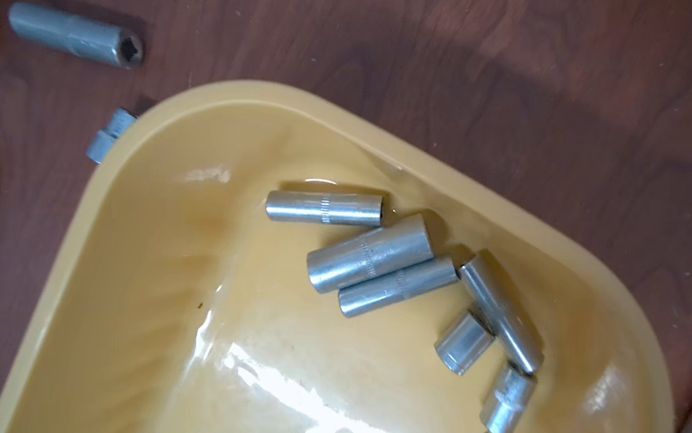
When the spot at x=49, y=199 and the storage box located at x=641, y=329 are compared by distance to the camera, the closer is the storage box located at x=641, y=329.
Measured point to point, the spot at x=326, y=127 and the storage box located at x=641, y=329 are 0.094 meters apart.
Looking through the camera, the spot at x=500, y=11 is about 0.150 meters away.
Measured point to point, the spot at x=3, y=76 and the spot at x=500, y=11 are 0.210 meters apart.
